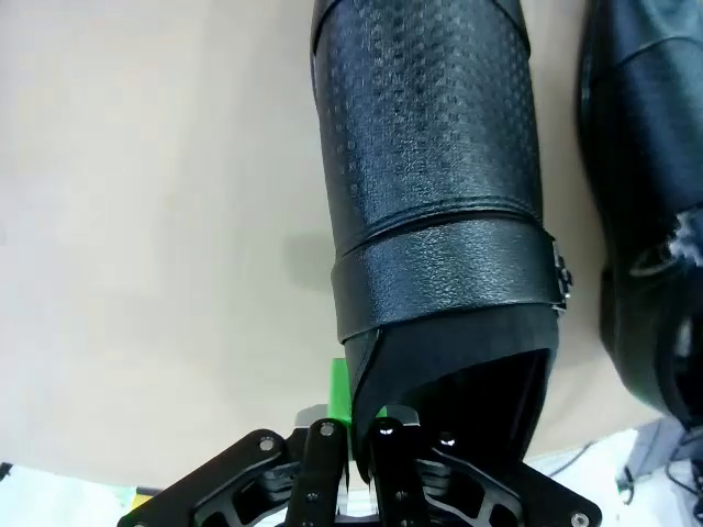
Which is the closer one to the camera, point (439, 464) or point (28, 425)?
point (439, 464)

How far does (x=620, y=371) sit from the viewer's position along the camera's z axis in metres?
0.21

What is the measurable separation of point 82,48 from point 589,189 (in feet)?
0.97

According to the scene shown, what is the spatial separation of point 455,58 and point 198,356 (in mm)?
235

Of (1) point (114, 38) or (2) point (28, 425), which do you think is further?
(2) point (28, 425)

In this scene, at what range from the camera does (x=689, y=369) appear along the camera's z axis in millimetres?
152

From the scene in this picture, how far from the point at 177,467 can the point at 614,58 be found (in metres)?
0.43

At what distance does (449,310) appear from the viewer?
0.09m

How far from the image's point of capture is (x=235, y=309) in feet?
0.77

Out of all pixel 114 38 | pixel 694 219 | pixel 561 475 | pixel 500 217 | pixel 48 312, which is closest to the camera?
pixel 500 217

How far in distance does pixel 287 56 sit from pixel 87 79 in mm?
118

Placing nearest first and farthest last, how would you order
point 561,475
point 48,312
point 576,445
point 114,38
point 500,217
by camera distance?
point 500,217 → point 114,38 → point 48,312 → point 576,445 → point 561,475

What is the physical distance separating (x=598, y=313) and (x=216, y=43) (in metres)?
0.28

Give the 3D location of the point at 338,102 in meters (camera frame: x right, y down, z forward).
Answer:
(-0.004, -0.046, 0.102)

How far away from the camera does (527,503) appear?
74 millimetres

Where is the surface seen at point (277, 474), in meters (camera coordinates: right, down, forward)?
(-0.020, 0.053, 0.094)

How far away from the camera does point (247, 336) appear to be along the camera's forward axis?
242mm

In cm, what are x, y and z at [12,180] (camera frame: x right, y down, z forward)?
(-23.2, -6.2, 19.5)

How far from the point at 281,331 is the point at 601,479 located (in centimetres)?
52.2

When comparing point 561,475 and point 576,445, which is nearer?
point 576,445

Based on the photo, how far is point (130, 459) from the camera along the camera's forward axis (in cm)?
31.3

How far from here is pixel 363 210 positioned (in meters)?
0.10

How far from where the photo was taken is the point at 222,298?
23.0cm
